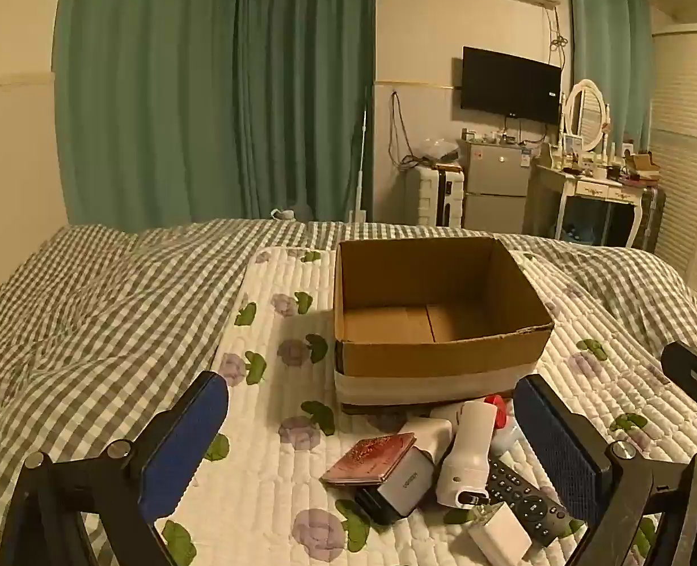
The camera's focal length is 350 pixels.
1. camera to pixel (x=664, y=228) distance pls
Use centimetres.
~170.8 centimetres.
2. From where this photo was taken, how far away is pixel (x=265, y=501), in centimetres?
~24.3 centimetres.
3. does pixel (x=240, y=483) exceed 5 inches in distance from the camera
Yep.
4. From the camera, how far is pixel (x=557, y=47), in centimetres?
~171.3 centimetres.
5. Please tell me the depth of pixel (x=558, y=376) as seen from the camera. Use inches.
~14.4 inches.
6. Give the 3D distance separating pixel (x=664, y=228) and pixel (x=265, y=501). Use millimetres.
~2802 millimetres.
